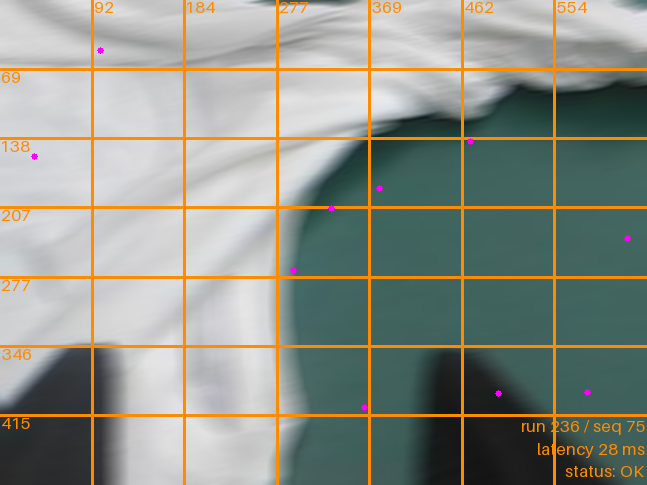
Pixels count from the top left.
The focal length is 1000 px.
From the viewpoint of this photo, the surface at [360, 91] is 50.2cm away.
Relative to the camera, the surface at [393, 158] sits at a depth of 50.5cm.
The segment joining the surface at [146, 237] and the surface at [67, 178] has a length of 5.3cm.
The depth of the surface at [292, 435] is 44.3cm.
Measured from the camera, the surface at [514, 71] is 50.8cm away.
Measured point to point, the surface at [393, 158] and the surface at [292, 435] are 14.9cm apart.
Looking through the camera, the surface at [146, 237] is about 48.0cm away.
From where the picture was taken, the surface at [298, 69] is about 51.9cm away.
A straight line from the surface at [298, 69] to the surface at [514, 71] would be 11.0cm long.
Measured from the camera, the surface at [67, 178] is 49.2cm away.
